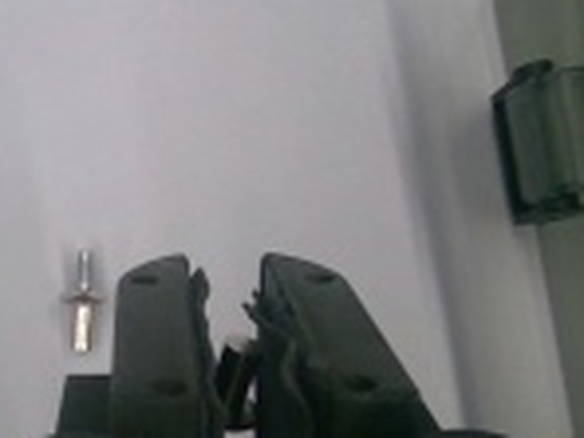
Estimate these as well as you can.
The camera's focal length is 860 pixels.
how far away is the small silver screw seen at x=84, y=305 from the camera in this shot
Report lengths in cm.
16.0 cm or so.
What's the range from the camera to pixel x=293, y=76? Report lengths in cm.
I'd say 17.9 cm.
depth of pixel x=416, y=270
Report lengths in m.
Roughly 0.179 m from the viewpoint.
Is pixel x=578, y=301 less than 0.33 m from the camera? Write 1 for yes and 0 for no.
1
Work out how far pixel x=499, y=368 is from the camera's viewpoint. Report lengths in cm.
Depth: 18.0 cm.
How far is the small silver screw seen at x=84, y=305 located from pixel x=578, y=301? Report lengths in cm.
Straight line: 9.5 cm.
